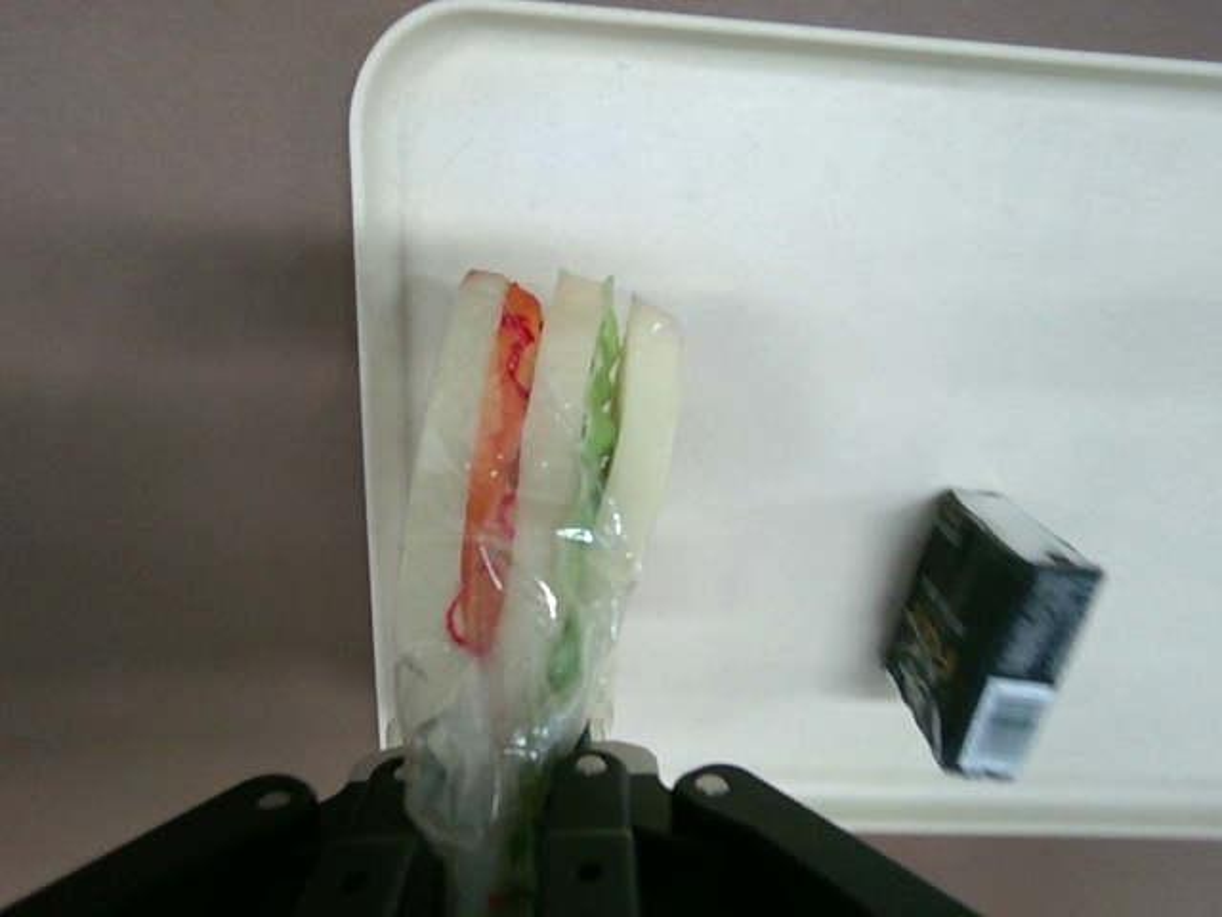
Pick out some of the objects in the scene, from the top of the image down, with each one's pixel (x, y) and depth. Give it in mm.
white tray: [894, 272]; 231 mm
small black box: [997, 602]; 218 mm

